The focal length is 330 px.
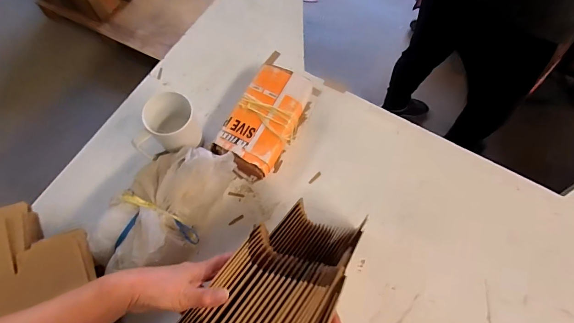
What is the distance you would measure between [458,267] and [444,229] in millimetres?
72

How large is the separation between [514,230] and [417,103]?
39.70 inches

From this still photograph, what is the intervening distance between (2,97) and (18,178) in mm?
436

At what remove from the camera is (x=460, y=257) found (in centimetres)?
60.9

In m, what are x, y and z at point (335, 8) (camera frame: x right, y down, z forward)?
(0.277, -0.876, 1.864)

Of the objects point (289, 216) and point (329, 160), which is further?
point (329, 160)

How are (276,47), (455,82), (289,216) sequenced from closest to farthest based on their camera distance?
1. (289,216)
2. (276,47)
3. (455,82)

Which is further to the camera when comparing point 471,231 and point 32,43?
point 32,43

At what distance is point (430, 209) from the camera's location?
632 mm

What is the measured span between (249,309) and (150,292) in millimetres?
117

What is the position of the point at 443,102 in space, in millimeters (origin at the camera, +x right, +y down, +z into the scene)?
(725, -275, 1505)

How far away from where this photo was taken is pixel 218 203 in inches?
24.75

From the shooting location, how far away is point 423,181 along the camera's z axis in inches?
25.36

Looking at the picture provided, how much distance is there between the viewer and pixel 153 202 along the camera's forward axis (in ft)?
1.810

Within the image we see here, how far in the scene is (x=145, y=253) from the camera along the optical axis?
470 millimetres

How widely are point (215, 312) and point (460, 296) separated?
453 mm

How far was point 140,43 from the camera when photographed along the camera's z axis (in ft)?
5.388

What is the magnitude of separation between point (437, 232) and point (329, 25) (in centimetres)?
157.2

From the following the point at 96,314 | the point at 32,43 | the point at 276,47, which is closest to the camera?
the point at 96,314

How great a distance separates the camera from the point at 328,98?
0.733m

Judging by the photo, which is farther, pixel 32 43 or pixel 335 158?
pixel 32 43

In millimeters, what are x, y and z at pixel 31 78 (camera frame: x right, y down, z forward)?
(-1312, -425, 1670)

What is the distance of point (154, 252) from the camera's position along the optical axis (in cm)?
48.1
